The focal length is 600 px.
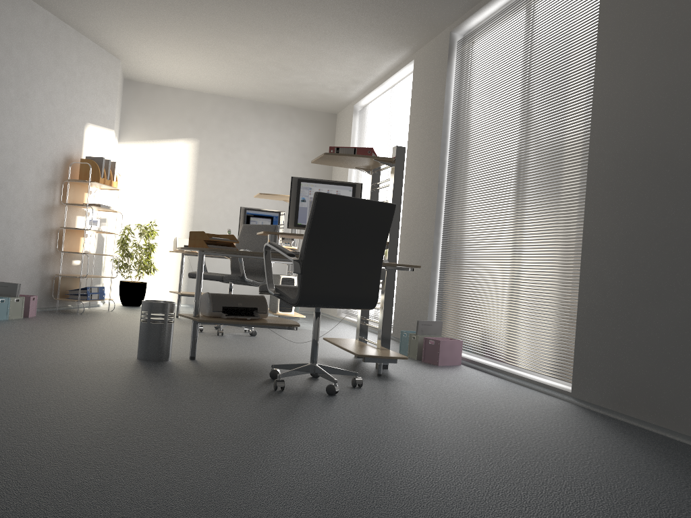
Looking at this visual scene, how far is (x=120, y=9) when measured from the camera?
18.9ft

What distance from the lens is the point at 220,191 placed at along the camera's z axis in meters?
8.42

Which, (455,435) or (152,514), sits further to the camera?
(455,435)

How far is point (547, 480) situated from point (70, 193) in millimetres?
5852

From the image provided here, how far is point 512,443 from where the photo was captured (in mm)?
2483

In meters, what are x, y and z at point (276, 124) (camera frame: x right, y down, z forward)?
(-1.00, -1.95, 8.65)

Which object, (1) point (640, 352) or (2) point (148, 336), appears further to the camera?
(2) point (148, 336)

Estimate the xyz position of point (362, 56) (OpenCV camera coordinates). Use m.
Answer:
(0.18, -2.19, 6.46)

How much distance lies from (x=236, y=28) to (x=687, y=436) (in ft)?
17.1

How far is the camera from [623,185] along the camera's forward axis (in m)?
3.27

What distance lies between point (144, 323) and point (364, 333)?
166cm

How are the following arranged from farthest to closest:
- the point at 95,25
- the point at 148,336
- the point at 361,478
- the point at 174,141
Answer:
the point at 174,141 > the point at 95,25 > the point at 148,336 > the point at 361,478

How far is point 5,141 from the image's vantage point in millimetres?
5493

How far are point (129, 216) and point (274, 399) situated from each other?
5.86m

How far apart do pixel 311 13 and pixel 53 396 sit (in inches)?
164

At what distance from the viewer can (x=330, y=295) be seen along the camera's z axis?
3.16 metres

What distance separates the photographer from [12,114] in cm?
556

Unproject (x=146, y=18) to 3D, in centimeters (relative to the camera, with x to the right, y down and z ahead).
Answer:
(-197, -238, 591)

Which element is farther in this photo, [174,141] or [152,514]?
[174,141]

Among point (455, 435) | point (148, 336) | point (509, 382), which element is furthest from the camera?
point (509, 382)

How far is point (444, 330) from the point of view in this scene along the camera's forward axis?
5.26 metres

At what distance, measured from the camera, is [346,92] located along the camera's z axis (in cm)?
780

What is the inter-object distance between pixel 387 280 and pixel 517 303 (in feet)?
3.09
